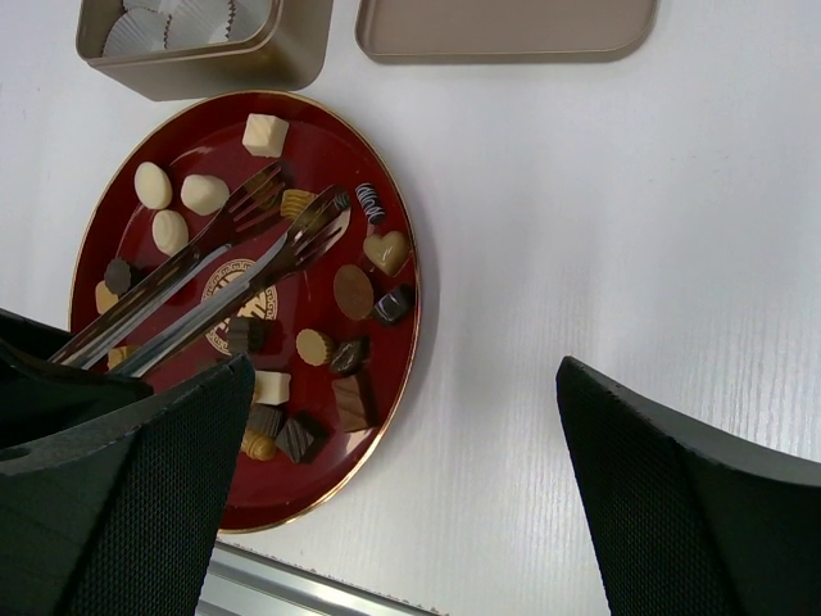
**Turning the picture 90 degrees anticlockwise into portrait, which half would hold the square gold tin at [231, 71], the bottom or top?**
Bottom.

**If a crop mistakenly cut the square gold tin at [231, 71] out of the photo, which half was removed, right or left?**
Left.

